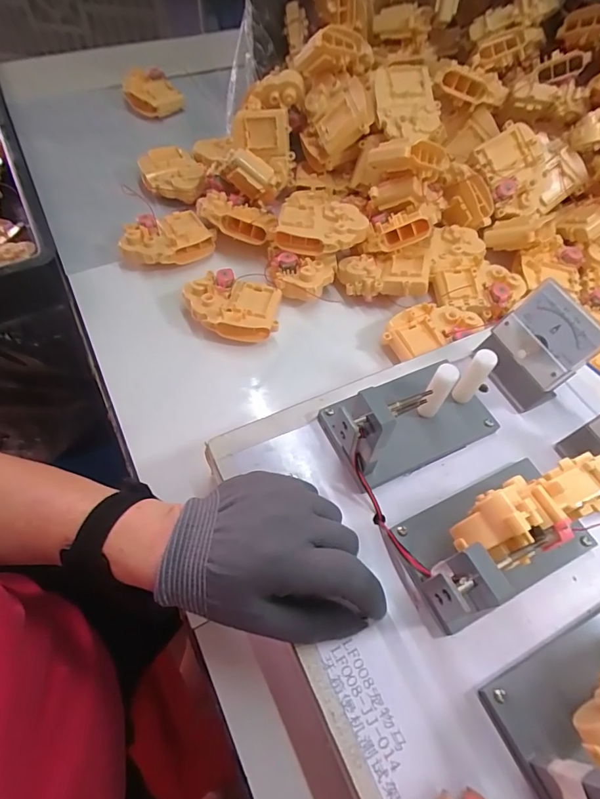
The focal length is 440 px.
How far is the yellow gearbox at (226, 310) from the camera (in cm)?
45.5
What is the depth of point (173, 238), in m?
0.476
